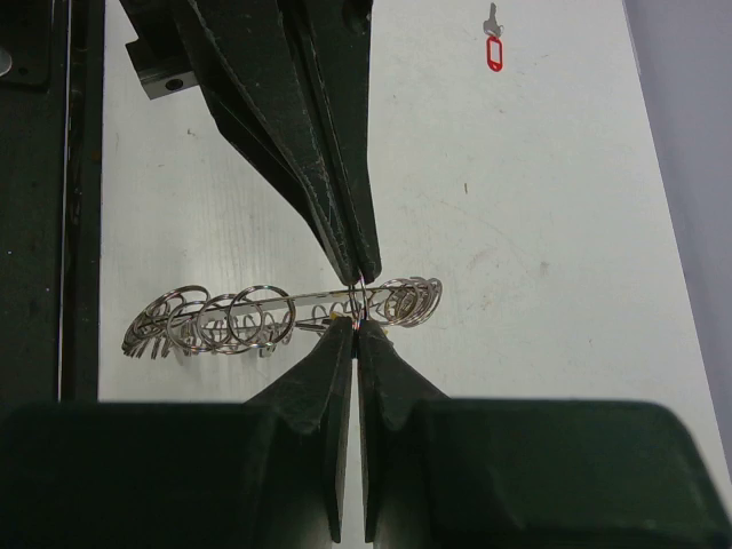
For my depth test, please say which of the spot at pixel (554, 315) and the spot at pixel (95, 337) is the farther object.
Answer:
The spot at pixel (554, 315)
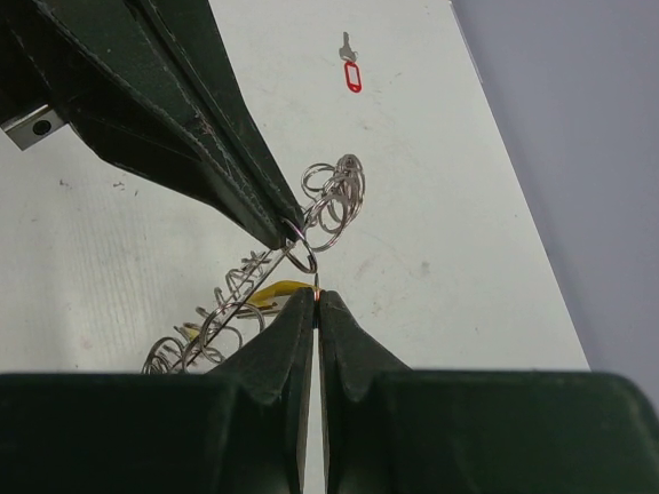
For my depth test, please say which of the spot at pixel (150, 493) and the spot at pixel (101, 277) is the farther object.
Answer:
The spot at pixel (101, 277)
